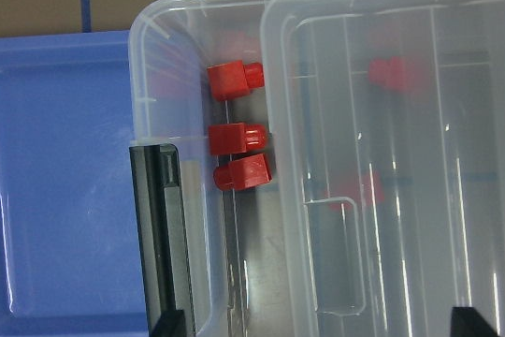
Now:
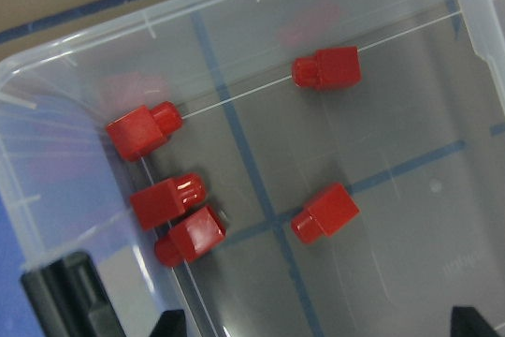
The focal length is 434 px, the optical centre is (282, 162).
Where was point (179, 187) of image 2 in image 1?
[247, 132]
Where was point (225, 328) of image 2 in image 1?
[246, 251]
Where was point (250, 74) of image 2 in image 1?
[330, 60]
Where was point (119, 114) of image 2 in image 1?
[220, 61]
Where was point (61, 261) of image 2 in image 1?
[158, 146]
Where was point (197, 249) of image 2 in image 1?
[246, 182]
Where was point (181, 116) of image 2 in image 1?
[266, 78]
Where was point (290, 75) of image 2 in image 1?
[367, 70]
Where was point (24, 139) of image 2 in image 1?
[156, 57]
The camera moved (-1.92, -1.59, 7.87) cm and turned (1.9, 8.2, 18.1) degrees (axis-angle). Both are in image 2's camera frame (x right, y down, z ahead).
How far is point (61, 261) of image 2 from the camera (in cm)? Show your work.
Match in image 1: (158, 146)
Lens distortion: small
With the camera's turn undone = (158, 146) rotated by (-1.9, -8.2, -18.1) degrees = (92, 211)
Shift in y = 211 − 261 = -50 px
Pixels from centre = 211 − 162 = 49 px
Depth = (focal length × move down − pixels from centre × move ahead) ÷ shift = (434 × (-1.59) − 49 × 7.87) ÷ (-50) = (-690.06 − 385.63) ÷ (-50) = -1075.69 ÷ (-50) = 21.5 cm
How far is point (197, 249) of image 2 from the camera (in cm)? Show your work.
Match in image 1: (246, 182)
Lens distortion: small
With the camera's turn undone = (246, 182) rotated by (-1.9, -8.2, -18.1) degrees = (194, 217)
Shift in y = 217 − 249 = -32 px
Pixels from centre = 217 − 162 = 55 px
Depth = (focal length × move down − pixels from centre × move ahead) ÷ shift = (434 × (-1.59) − 55 × 7.87) ÷ (-32) = (-690.06 − 432.85) ÷ (-32) = -1122.91 ÷ (-32) = 35.1 cm
